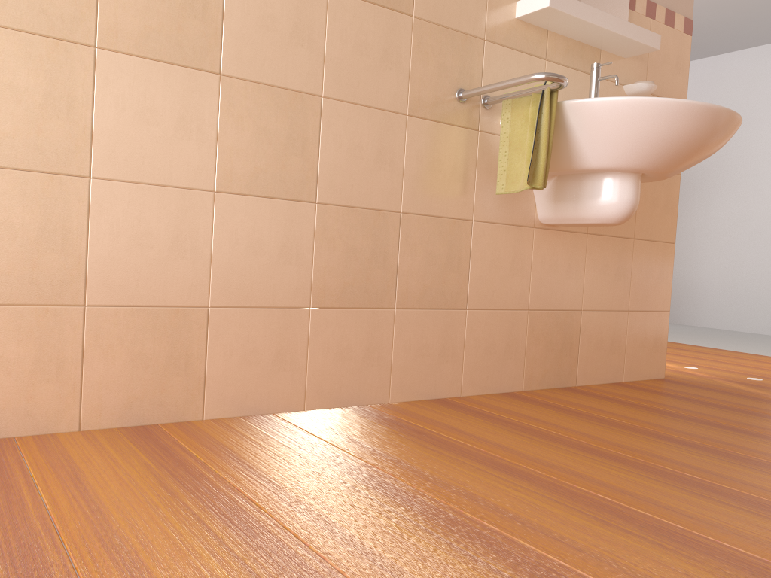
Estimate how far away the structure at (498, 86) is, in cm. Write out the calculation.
Edges: (458, 101), (567, 80)
True size ≈ 30.4 cm
Apparent size = √((567 − 458)² + (101 − 80)²) = 111 px
Focal length ≈ 670 px
Distance = focal length × true size / apparent size = 670 × 30.4 / 111 = 183.5 cm
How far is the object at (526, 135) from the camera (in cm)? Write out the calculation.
Edges: (530, 95), (524, 190)
True size ≈ 26.7 cm
Apparent size = √((530 − 524)² + (190 − 95)²) = 95 px
Distance = focal length × true size / apparent size = 670 × 26.7 / 95 = 188.3 cm
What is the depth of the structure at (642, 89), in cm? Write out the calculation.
Edges: (622, 87), (657, 87)
True size ≈ 12.1 cm
Apparent size = 657 − 622 = 35 px
Distance = focal length × true size / apparent size = 670 × 12.1 / 35 = 231.6 cm
